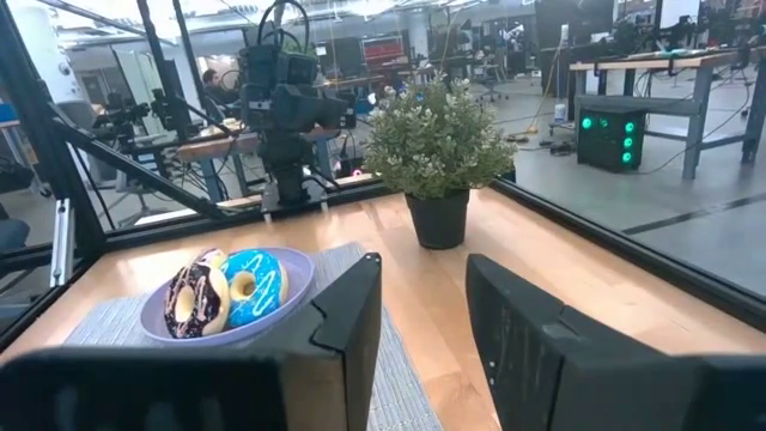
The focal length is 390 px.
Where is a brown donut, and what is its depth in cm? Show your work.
Location: (198, 289)
Edge pixels: (196, 263), (196, 337)
Size in the image = 337 − 263 = 74 px
Physical size ≈ 7.1 cm
Distance = focal length × physical size / size in the image = 390 × 7.1 / 74 = 37.4 cm
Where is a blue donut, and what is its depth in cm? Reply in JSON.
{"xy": [254, 269], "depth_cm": 41.5}
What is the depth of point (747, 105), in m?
3.13
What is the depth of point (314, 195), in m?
0.76
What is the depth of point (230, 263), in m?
0.42
